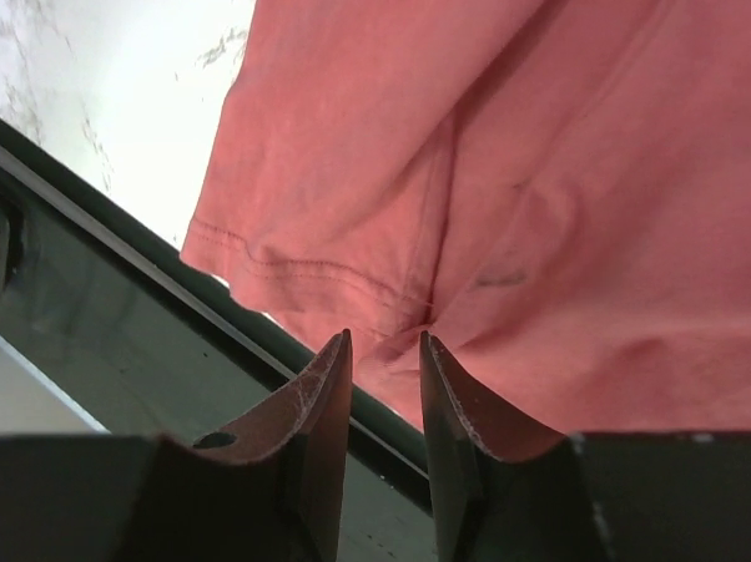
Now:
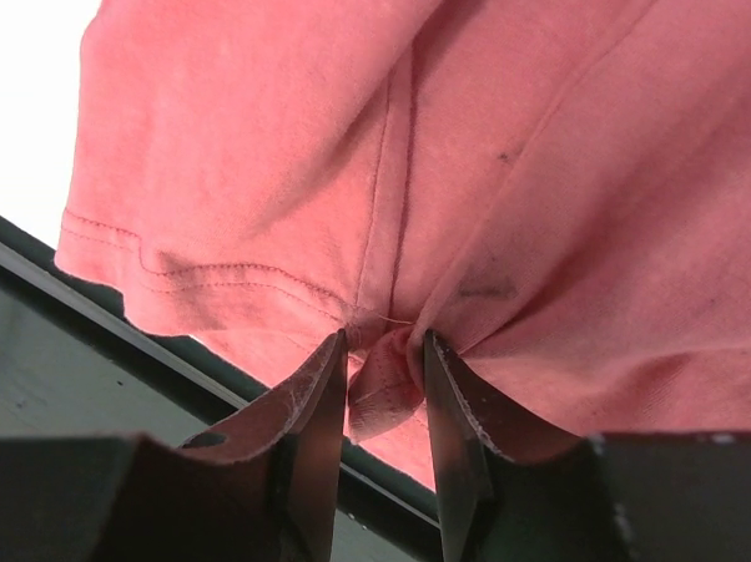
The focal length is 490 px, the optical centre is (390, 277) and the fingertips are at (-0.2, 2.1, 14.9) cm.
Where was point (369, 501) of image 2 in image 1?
[396, 466]
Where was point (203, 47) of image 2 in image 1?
[308, 105]
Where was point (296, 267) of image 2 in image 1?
[361, 265]
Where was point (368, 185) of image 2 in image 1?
[419, 204]
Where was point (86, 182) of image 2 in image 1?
[211, 198]
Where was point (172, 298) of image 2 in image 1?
[269, 283]
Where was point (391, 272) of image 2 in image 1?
[432, 269]
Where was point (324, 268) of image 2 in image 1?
[382, 266]
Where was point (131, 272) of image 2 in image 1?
[236, 265]
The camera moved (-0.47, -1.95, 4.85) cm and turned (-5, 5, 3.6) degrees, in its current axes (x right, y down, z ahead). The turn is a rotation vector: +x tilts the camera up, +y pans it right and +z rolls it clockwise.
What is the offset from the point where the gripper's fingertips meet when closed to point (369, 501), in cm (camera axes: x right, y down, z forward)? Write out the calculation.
Match in image 1: (396, 466)
Lens distortion: small
Corrected for the turn = (396, 466) rotated by (5, -5, -3.6) degrees = (364, 419)
Disparity in y = 419 - 501 = -82 px
Pixels from centre = 419 - 277 = 142 px
Depth = (focal length * move down - pixels from centre * move ahead) / disparity = (490 * (-1.95) - 142 * 4.85) / (-82) = (-955.5 - 688.7) / (-82) = -1644.2 / (-82) = 20.1 cm
Right of the camera = (x - centre x) * depth / focal length = (369 - 390) * 20.1 / 490 = -0.9 cm
Down from the camera = (y - centre y) * depth / focal length = (501 - 277) * 20.1 / 490 = 9.2 cm
Offset = (right, down, depth) - fingertips = (-0.9, 9.2, 20.1) - (-0.2, 2.1, 14.9) = (-0.7, 7.1, 5.2) cm
If I closed now, would that point be between the fingertips? no
